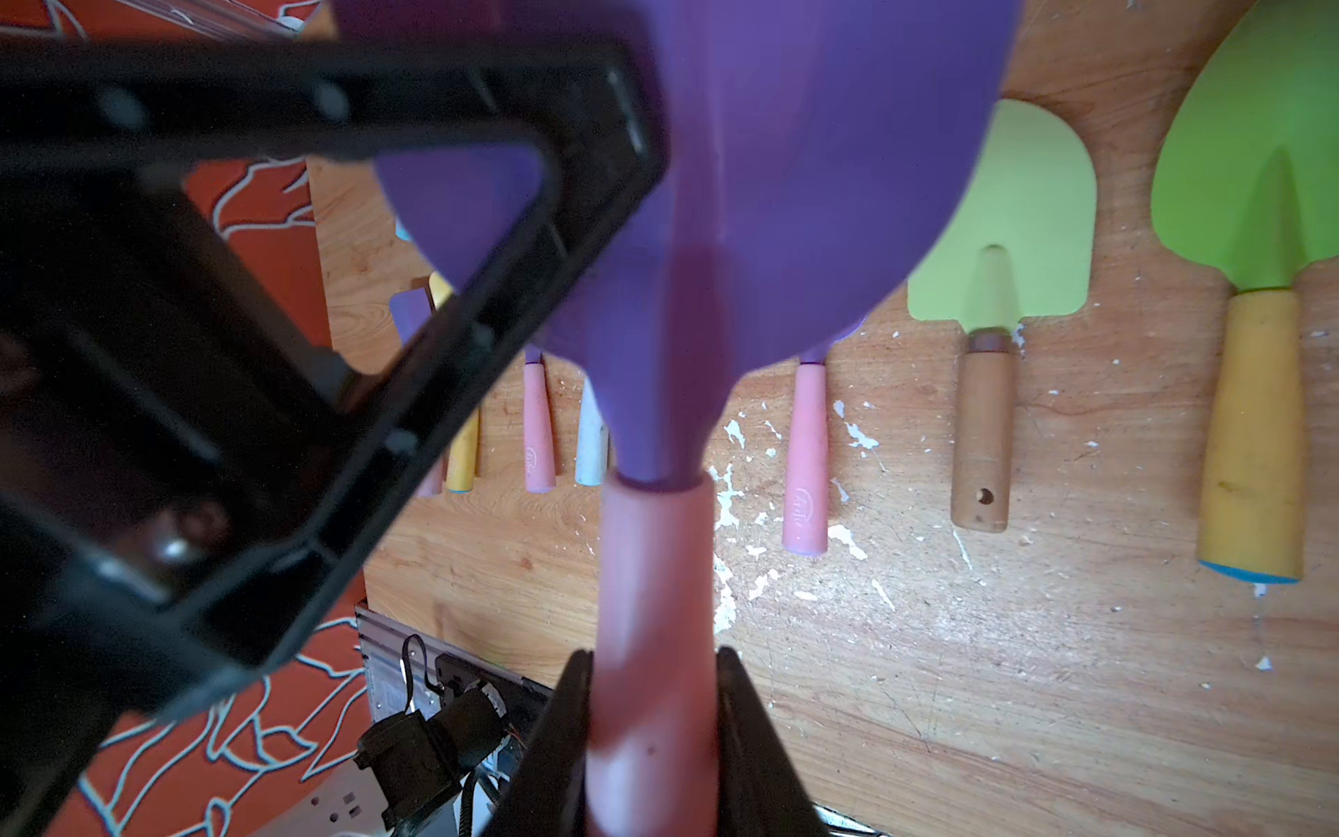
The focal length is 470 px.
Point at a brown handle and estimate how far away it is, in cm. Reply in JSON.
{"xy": [983, 434], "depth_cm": 22.2}
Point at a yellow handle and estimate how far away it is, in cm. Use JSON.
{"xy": [462, 480], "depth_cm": 45.7}
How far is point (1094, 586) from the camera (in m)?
0.226
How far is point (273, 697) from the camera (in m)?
0.610
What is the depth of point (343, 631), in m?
0.678
